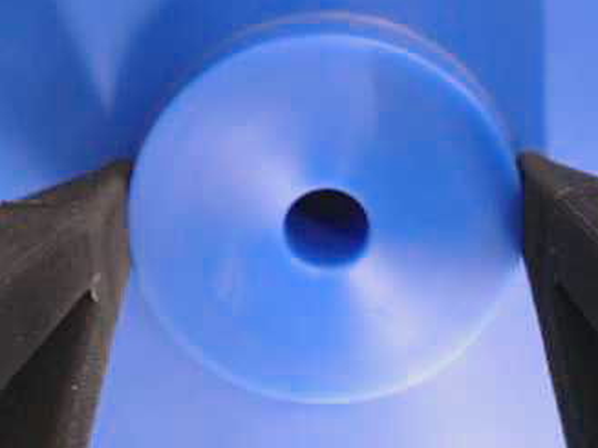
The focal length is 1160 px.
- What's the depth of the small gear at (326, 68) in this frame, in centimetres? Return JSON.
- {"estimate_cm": 15.4}
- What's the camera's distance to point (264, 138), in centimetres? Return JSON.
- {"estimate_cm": 15.7}
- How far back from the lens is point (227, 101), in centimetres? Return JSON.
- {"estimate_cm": 15.6}
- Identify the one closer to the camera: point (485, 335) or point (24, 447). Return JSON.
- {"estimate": "point (24, 447)"}
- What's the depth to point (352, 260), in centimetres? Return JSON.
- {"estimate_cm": 16.4}
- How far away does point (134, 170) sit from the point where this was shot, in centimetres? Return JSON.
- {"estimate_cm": 16.0}
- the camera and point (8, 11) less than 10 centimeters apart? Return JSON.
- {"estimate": false}
